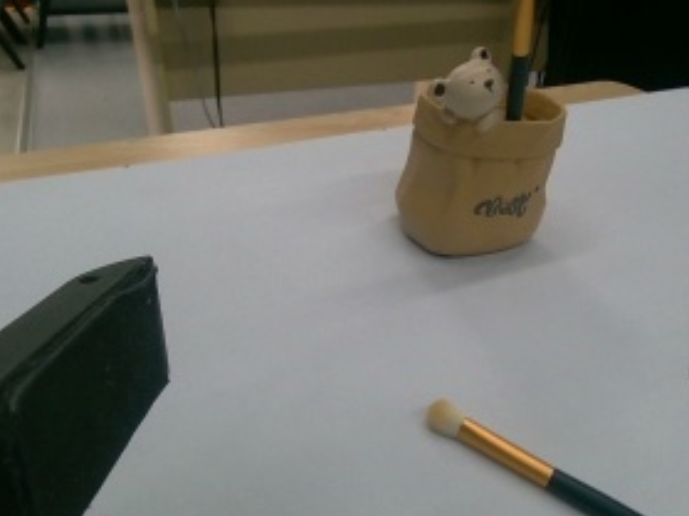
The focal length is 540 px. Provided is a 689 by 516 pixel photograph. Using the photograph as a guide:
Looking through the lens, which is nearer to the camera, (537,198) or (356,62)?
(537,198)

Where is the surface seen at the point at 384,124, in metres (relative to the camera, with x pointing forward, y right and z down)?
(0.513, 0.038, -0.127)

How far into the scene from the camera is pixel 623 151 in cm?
43.0

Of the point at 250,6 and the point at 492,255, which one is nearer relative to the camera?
the point at 492,255

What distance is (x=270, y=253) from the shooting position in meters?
0.293

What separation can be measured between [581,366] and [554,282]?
6.1 cm

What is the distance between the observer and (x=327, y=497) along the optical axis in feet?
0.576

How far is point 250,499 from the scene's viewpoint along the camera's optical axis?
17.4 cm

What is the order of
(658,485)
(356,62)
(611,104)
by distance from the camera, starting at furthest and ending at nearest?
(356,62) > (611,104) > (658,485)

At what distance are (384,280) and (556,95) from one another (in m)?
0.448

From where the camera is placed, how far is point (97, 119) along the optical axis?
233.1 cm

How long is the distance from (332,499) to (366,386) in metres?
0.051

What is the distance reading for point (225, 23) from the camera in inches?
58.27

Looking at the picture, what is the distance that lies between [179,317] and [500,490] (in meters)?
0.155

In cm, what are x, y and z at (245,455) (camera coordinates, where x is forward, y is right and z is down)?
(18.8, -3.4, 6.9)

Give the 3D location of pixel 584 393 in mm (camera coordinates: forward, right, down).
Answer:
(215, 99, 56)

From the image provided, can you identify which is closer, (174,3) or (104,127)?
(174,3)

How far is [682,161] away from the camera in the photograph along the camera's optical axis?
41.8 centimetres

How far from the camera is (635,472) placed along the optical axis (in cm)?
18.4

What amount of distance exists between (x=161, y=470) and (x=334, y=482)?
5.9cm

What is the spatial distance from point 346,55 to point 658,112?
1286 millimetres

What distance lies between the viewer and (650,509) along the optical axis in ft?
0.565

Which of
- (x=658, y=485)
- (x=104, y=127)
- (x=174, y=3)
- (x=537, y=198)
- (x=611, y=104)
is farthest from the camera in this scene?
(x=104, y=127)
